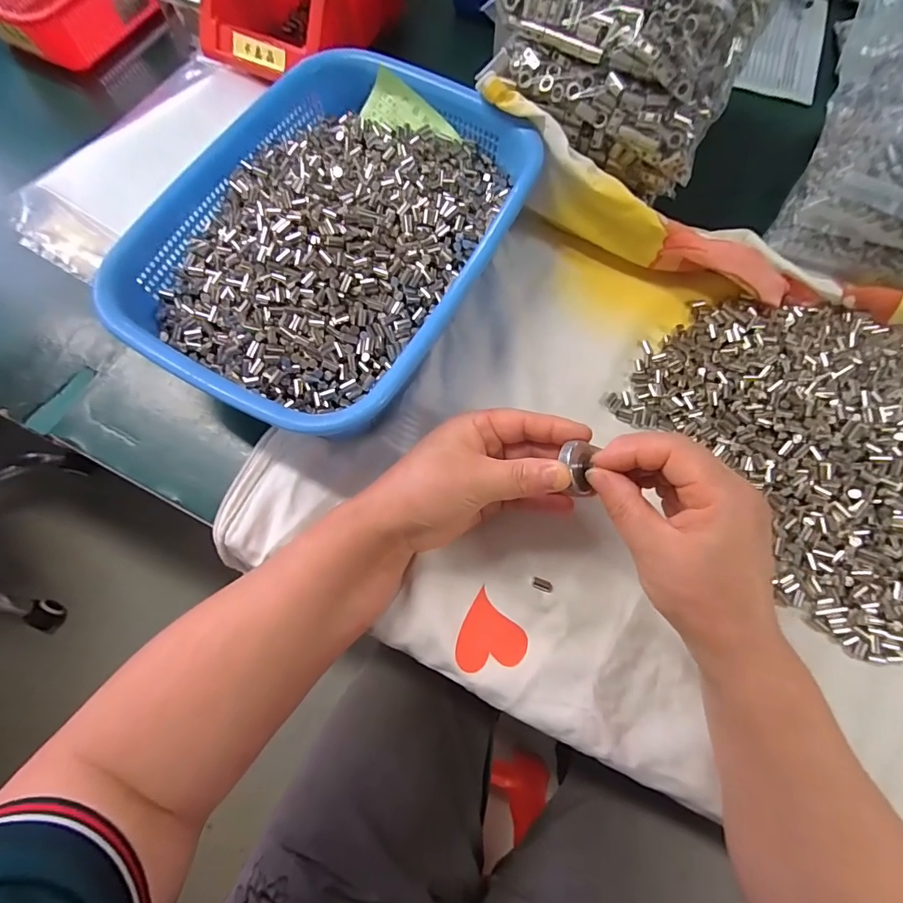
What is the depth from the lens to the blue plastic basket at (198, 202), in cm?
33.2
